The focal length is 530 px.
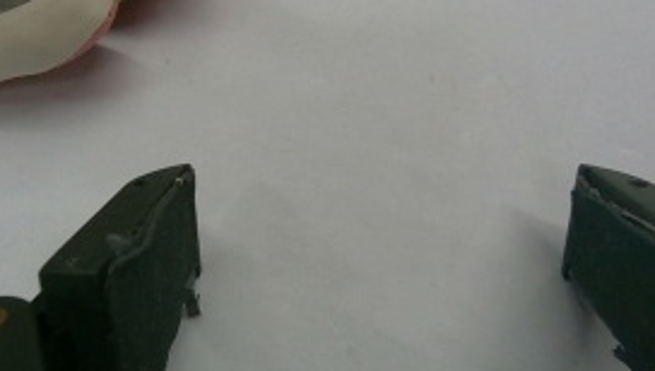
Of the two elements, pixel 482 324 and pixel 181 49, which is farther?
pixel 181 49

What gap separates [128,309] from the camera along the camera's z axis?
66mm

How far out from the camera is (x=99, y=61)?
135 mm

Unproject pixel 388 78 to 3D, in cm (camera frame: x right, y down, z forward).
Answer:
(1.6, -2.7, 13.1)

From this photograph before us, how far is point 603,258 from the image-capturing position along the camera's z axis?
0.082m

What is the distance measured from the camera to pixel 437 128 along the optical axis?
0.124 m

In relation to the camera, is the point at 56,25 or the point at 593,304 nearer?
the point at 593,304

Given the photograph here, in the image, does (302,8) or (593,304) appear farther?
(302,8)

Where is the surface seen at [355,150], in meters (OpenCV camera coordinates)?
(0.007, -0.008, 0.122)

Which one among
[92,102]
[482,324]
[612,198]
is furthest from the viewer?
[92,102]

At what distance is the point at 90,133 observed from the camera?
0.126 metres

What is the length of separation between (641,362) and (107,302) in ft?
0.236

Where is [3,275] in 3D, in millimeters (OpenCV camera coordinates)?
(-65, 18, 106)

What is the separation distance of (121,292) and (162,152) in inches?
2.39

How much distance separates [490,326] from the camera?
4.17 inches

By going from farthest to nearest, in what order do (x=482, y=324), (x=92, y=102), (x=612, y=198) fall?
(x=92, y=102), (x=482, y=324), (x=612, y=198)

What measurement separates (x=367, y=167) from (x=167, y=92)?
53mm

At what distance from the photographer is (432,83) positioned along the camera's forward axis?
130mm

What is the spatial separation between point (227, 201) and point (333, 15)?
0.201ft

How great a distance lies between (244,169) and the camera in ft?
0.396

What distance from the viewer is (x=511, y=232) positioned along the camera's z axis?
0.113 meters

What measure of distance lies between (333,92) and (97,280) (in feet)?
0.267

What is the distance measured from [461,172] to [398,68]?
3.2 cm
